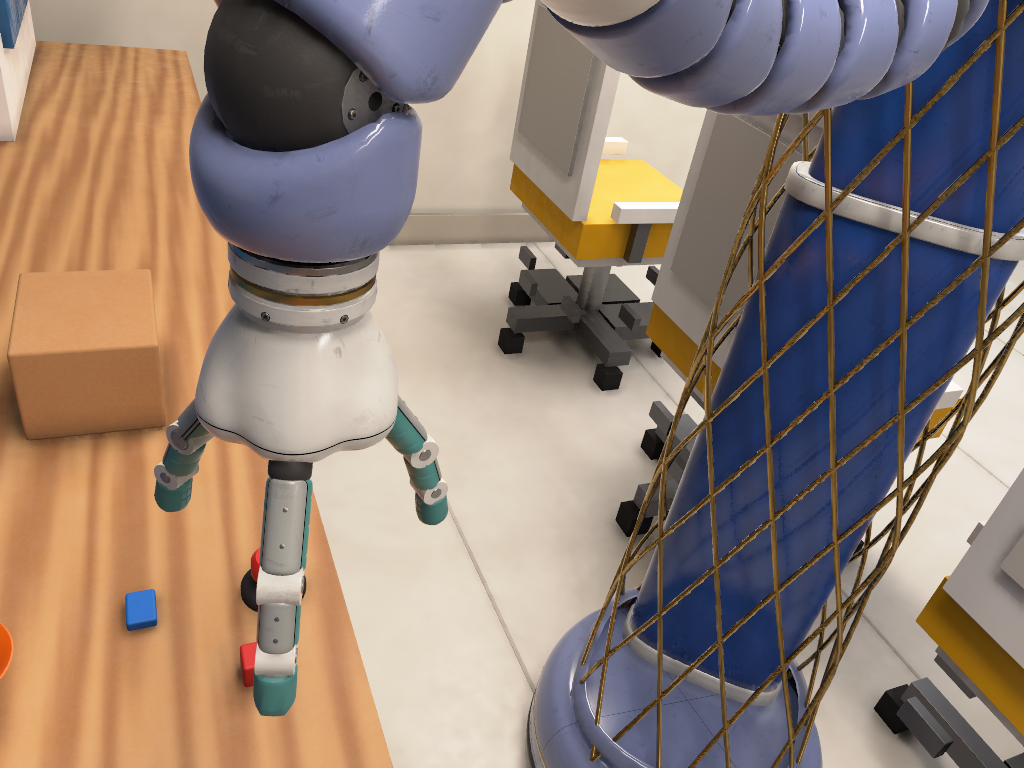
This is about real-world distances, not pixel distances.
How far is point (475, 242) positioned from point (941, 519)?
2.156 m

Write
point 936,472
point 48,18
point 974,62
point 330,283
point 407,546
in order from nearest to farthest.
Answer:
point 330,283 < point 974,62 < point 936,472 < point 407,546 < point 48,18

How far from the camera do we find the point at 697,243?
1.888 meters

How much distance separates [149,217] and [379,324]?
4.675ft

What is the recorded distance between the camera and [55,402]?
0.975 meters

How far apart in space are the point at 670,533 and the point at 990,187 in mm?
720

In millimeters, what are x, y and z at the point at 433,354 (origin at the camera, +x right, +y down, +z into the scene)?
(-276, -104, 2834)

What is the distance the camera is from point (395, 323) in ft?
9.724

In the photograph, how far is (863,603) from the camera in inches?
54.93

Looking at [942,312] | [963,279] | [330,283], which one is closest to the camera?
[330,283]

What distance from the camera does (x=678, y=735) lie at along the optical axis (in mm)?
1521

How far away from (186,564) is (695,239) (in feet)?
4.565

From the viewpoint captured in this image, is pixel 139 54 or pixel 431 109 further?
pixel 431 109

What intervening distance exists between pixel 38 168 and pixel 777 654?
68.64 inches

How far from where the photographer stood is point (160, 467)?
1.395 feet

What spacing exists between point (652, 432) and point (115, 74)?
184.9cm

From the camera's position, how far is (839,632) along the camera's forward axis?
1.358 meters

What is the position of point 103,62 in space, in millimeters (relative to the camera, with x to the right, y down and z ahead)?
(-1143, -900, 2257)

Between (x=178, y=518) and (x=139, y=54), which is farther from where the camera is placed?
(x=139, y=54)

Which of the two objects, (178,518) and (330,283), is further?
(178,518)

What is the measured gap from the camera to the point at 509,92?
3309 millimetres

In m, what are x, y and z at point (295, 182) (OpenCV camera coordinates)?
(-0.073, -0.068, 0.271)

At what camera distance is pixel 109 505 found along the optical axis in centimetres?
92.9
